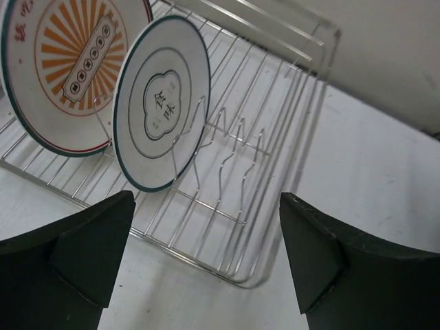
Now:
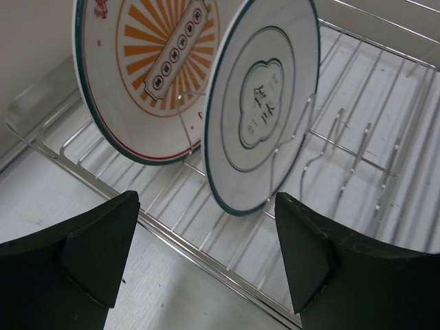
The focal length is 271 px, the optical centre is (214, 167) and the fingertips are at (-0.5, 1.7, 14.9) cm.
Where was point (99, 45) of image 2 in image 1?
[20, 62]
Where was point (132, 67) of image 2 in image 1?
[50, 76]
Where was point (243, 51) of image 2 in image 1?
[143, 67]
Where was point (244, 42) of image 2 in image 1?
[143, 61]
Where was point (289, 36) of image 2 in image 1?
[183, 54]
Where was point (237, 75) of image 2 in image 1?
[139, 85]
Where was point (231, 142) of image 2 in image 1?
[138, 136]
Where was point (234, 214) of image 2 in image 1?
[145, 191]
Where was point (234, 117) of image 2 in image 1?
[140, 117]
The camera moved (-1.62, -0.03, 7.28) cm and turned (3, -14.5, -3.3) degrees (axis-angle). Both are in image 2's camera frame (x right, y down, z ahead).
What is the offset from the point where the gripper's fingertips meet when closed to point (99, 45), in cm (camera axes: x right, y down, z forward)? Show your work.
Same point in image 1: (20, 62)
Lens distortion: small
Corrected for the turn = (20, 62) rotated by (-3, 14.5, 3.3) degrees = (117, 82)
Disparity in y = 82 - 45 = 37 px
Pixels from centre = 82 - 167 = -85 px
Depth = (focal length * move down - pixels from centre * move ahead) / disparity = (271 * (-0.03) - (-85) * 7.28) / 37 = (-8.13 - (-618.8)) / 37 = 610.67 / 37 = 16.5 cm
Right of the camera ~ -7.1 cm
Down from the camera ~ -7.6 cm
From the fingertips = (right, down, depth) - fingertips = (-7.1, -7.6, 16.5) - (-0.5, 1.7, 14.9) = (-6.6, -9.3, 1.6) cm
Would closing now pinch that exact spot? no
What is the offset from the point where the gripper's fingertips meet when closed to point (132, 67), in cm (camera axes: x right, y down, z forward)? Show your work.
Same point in image 1: (50, 76)
Lens distortion: small
Corrected for the turn = (50, 76) rotated by (-3, 14.5, 3.3) degrees = (139, 94)
Disparity in y = 94 - 67 = 27 px
Pixels from centre = 94 - 167 = -73 px
Depth = (focal length * move down - pixels from centre * move ahead) / disparity = (271 * (-0.03) - (-73) * 7.28) / 27 = (-8.13 - (-531.44)) / 27 = 523.31 / 27 = 19.4 cm
Right of the camera ~ -6.0 cm
Down from the camera ~ -7.3 cm
From the fingertips = (right, down, depth) - fingertips = (-6.0, -7.3, 19.4) - (-0.5, 1.7, 14.9) = (-5.5, -9.0, 4.5) cm
Would closing now pinch that exact spot? no
